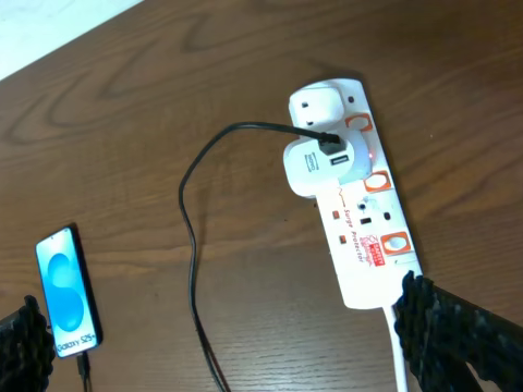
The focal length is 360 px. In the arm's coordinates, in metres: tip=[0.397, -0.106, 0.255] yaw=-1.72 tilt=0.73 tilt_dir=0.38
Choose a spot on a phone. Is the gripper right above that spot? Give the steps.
Phone: at (75, 325)
Spot straight below the gripper: (327, 279)
Error right in the picture ≈ -0.309 m
Error up in the picture ≈ -0.065 m
Picture right, in the arm's axes = (cos(yaw), sin(yaw)) = (cos(-1.72), sin(-1.72)) = (-0.149, -0.989)
Picture up, in the arm's axes = (-sin(yaw), cos(yaw)) = (0.989, -0.149)
Move = error right × picture right + error up × picture up = -0.309 × (-0.149, -0.989) + (-0.065) × (0.989, -0.149) = (-0.018, 0.315) m
Target = tip + move = (0.397, -0.106) + (-0.018, 0.315) = (0.379, 0.209) m
Length of the move = √((-0.018)² + 0.315²) = 0.316 m
Lined up (within 0.02 m)? 0.316 ≥ 0.02, so no
